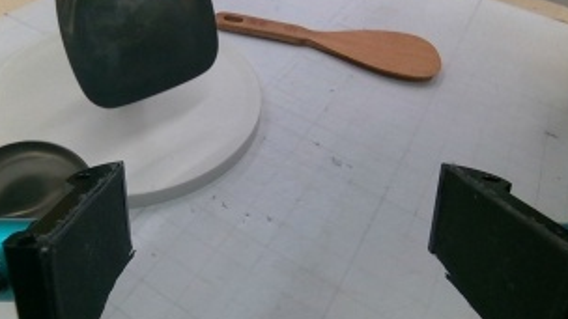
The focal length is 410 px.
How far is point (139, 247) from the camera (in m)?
0.24
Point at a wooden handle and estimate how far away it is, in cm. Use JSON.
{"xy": [240, 23], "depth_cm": 39.5}
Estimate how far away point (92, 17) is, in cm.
20.9
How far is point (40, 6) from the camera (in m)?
0.40
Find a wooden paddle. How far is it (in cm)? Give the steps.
Position in the image: (398, 55)
Opposite edges: (233, 13), (439, 64)
Apparent span = sqrt((439 - 233)^2 + (64 - 13)^2) = 212 px
Real span ≈ 20.5 cm
Distance = focal length * real span / apparent span = 410 * 20.5 / 212 = 39.6 cm
